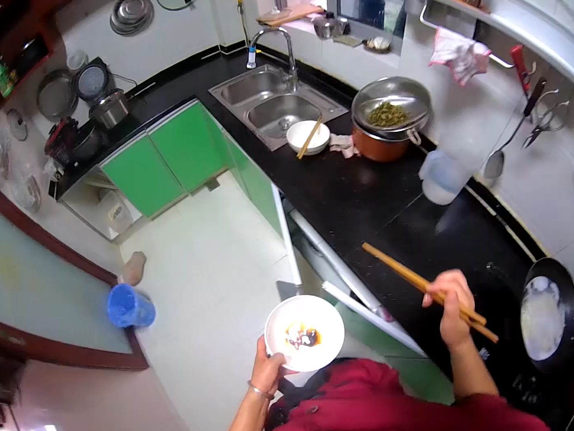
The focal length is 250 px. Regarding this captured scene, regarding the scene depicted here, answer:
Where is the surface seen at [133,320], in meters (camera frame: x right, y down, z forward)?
(-0.891, 0.596, 1.155)

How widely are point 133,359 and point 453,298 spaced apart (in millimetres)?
1661

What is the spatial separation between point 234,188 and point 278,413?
1586mm

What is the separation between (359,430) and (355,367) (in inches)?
13.03

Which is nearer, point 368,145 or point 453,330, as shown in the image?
point 453,330

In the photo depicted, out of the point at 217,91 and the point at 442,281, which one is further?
the point at 217,91

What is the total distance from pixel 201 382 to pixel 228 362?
214mm

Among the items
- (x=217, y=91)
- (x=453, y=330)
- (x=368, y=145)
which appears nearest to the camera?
(x=453, y=330)

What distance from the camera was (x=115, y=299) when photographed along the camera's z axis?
1168 millimetres

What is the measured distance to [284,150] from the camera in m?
0.932

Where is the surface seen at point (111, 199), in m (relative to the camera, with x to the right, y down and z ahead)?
(-1.312, -0.118, 1.536)

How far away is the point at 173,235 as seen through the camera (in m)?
1.658

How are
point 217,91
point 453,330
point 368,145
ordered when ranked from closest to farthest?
point 453,330 → point 368,145 → point 217,91

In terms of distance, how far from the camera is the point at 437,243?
2.274 ft

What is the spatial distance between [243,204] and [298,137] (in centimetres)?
100.2

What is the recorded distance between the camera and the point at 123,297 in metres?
1.195

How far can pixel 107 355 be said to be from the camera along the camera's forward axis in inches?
40.89

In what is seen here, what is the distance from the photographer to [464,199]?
0.757 metres

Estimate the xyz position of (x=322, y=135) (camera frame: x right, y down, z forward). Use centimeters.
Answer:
(12.9, -29.1, 87.8)

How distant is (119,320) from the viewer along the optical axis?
1122 mm

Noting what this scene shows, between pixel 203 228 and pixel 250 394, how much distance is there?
145.7cm

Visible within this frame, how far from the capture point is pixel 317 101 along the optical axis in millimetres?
1092
